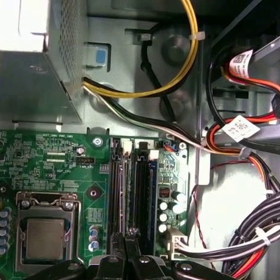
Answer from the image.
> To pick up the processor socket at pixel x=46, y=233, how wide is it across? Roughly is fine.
30 mm
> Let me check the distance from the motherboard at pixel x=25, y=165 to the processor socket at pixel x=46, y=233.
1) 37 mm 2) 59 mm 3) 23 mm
2
